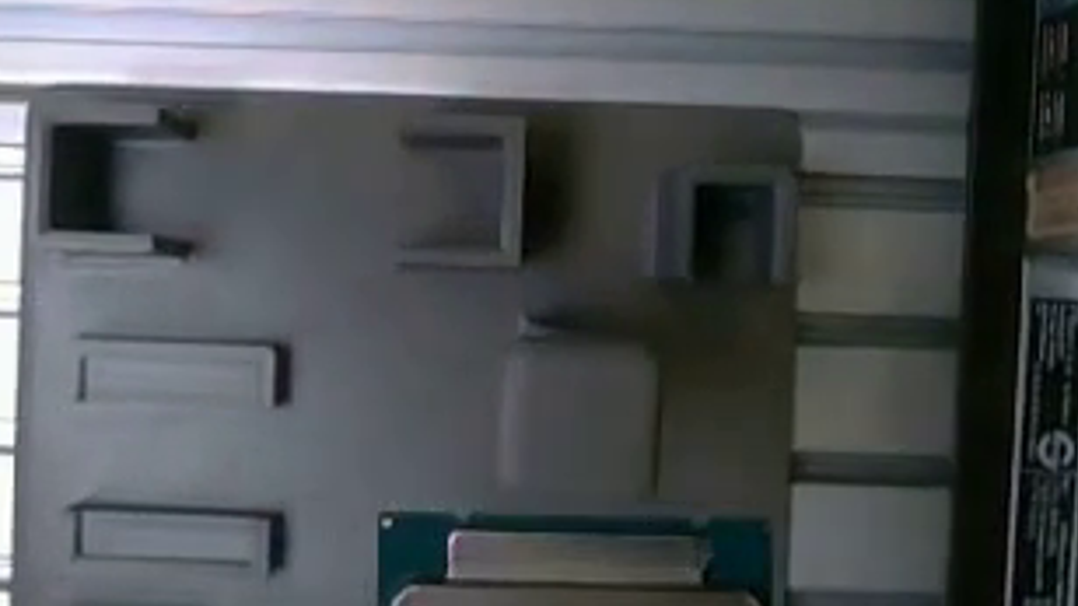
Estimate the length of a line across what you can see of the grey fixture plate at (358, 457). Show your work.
Physical size ≈ 21.7 cm
Opposite edges: (20, 447), (790, 469)
Size in the image = √((790 − 20)² + (469 − 447)²) = 770 px
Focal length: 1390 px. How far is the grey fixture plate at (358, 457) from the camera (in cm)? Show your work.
Distance = focal length × physical size ÷ size in the image = 1390 × 21.7 ÷ 770 = 39.2 cm
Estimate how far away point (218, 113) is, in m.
0.390
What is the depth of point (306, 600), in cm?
39.0
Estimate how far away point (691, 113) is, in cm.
38.9
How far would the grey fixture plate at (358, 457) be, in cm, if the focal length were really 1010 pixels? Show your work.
Distance = focal length × physical size ÷ size in the image = 1010 × 21.7 ÷ 770 = 28.5 cm
